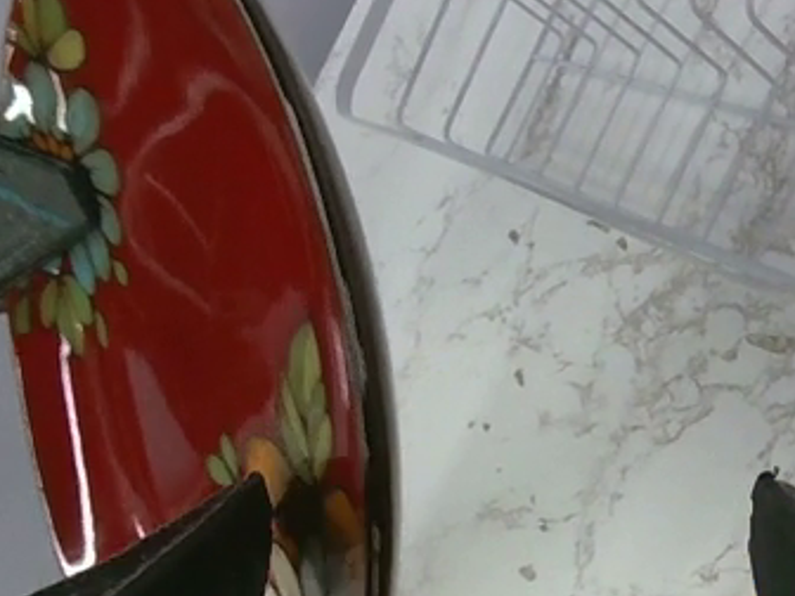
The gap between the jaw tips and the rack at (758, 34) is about 14.7 in.
